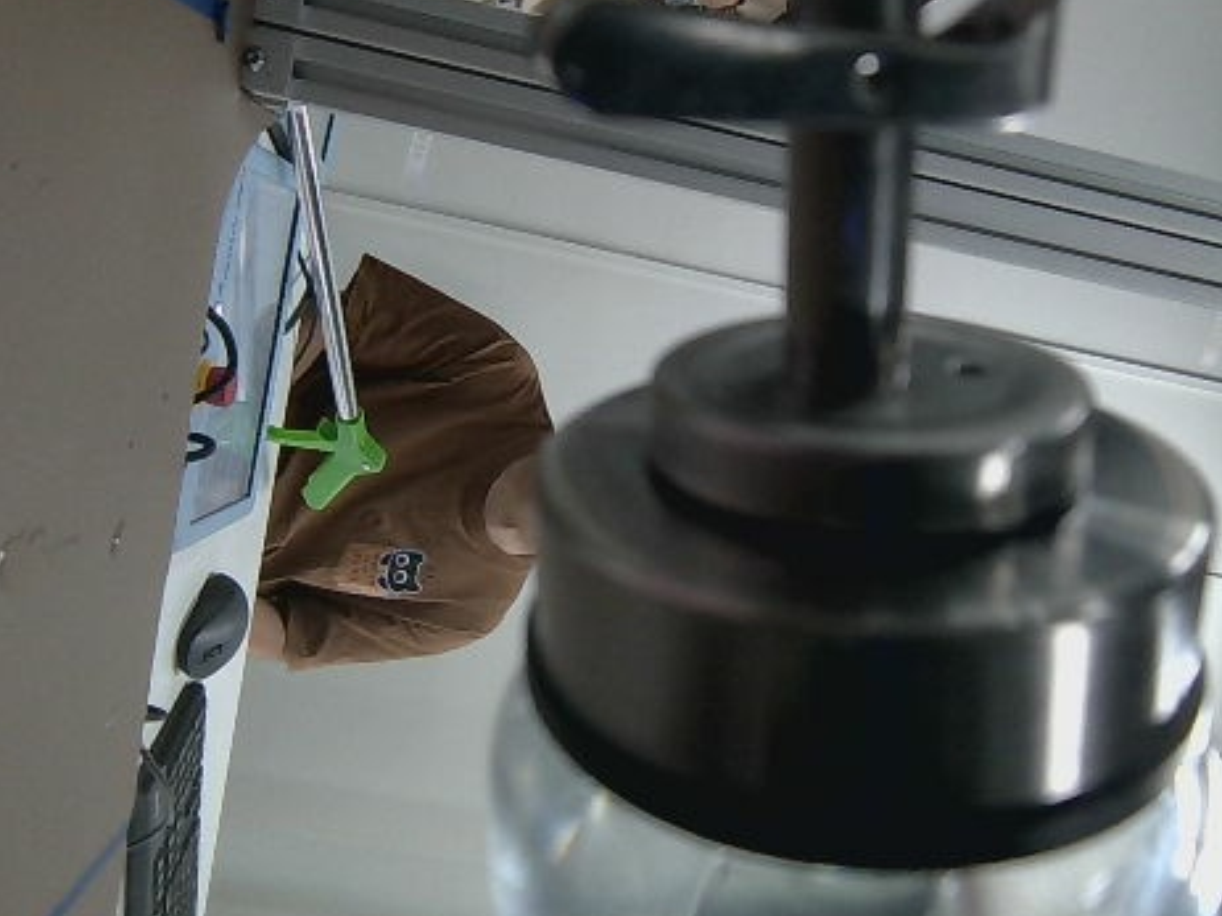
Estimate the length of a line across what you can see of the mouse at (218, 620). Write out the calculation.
Real span ≈ 8.8 cm
Edges: (190, 673), (238, 585)
Span in pixels = √((238 - 190)² + (673 - 585)²) = 100 px
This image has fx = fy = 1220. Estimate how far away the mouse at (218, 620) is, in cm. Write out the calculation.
Distance = focal length · real span / span in pixels = 1220 · 8.8 / 100 = 107.4 cm
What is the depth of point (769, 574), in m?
0.201
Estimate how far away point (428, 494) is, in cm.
163.9
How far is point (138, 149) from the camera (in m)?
0.456
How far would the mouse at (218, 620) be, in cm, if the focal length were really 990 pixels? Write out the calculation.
Distance = focal length · real span / span in pixels = 990 · 8.8 / 100 = 87.1 cm
